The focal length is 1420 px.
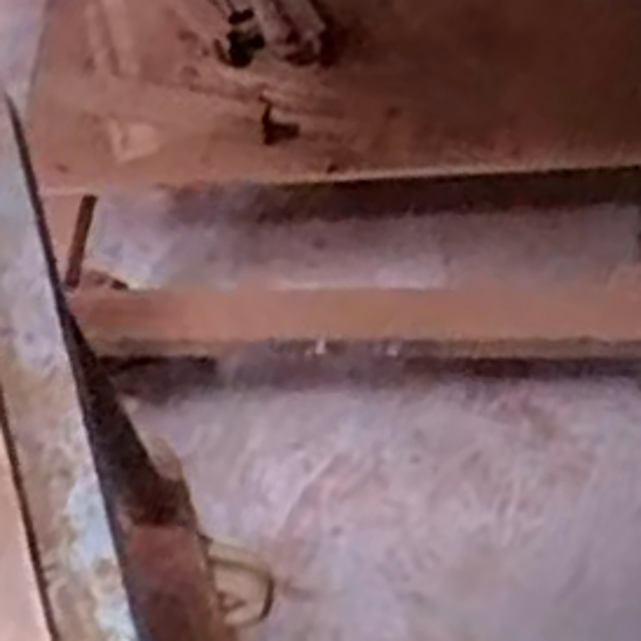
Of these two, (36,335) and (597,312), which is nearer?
(36,335)

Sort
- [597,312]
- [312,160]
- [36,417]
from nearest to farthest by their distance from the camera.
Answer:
[36,417] → [597,312] → [312,160]

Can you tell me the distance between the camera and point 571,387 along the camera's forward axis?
4.940 feet

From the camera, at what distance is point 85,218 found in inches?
59.72

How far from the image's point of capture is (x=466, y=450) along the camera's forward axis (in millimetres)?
1494

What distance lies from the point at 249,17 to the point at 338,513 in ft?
1.752

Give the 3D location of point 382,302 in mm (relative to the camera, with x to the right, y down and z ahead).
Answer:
(59, -17, 1343)

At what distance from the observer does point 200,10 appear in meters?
1.579

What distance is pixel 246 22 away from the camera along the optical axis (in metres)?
1.526

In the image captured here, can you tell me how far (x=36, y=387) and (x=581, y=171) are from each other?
0.836 meters

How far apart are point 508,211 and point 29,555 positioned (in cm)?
98.2

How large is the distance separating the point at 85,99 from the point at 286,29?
0.228 m

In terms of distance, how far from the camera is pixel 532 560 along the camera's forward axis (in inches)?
56.45

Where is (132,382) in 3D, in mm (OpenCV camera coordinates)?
(-197, 64, 1515)

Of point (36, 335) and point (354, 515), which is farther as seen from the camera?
point (354, 515)

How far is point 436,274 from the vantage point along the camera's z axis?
161.3cm

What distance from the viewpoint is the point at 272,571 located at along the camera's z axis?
1.431 meters

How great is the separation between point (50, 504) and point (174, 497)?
1.878 ft

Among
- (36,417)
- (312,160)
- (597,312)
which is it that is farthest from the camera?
(312,160)

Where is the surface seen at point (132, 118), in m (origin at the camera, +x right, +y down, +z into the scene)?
(-0.198, -0.213, 1.497)

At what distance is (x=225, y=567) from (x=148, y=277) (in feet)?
1.464

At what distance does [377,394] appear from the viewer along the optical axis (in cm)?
153.6
